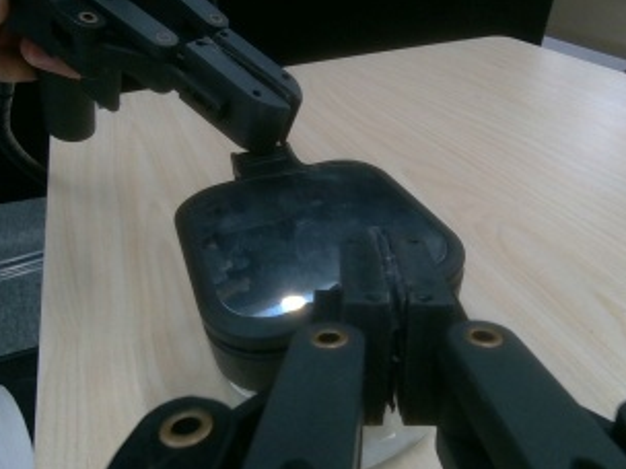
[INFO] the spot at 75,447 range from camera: 17.7 centimetres.
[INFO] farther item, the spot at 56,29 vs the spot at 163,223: The spot at 163,223.
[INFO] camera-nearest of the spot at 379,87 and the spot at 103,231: The spot at 103,231.
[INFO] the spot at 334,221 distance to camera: 11.9 centimetres.
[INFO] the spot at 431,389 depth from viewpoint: 7.5 centimetres.
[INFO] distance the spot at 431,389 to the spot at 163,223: 25.3 centimetres.
